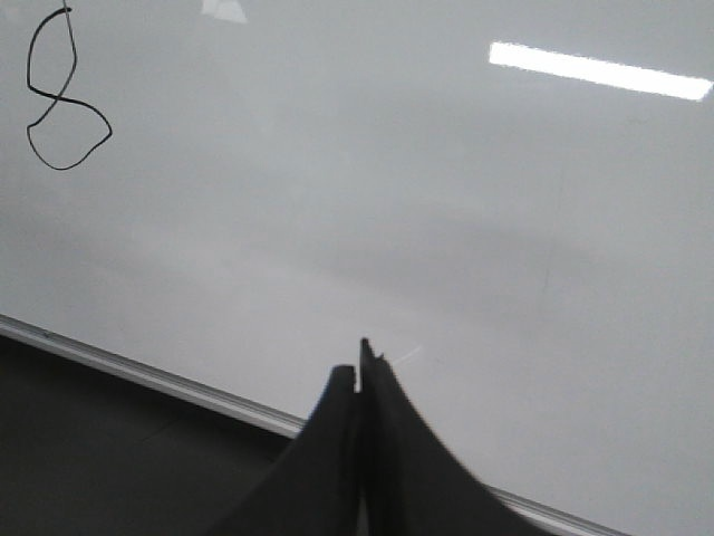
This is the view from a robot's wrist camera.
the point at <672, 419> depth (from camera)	319 mm
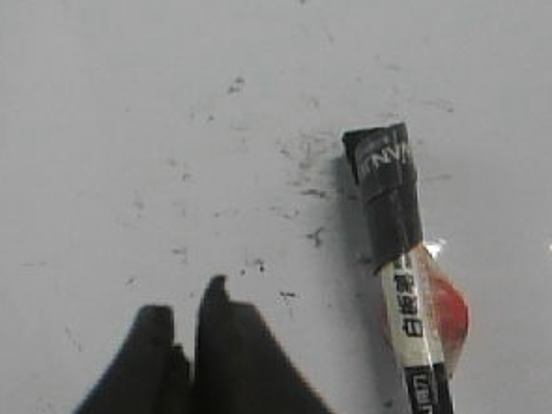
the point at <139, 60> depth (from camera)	349 mm
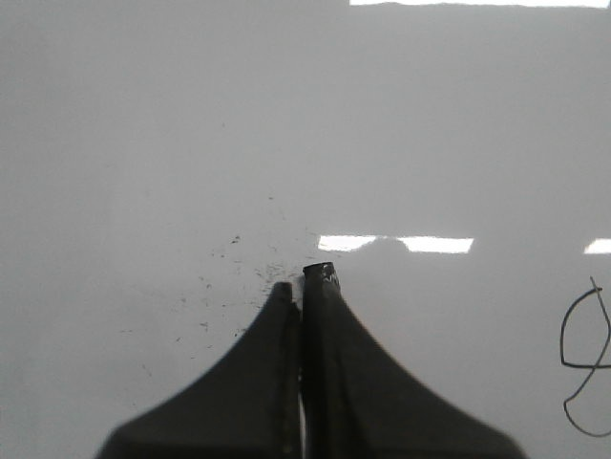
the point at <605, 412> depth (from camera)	352 mm
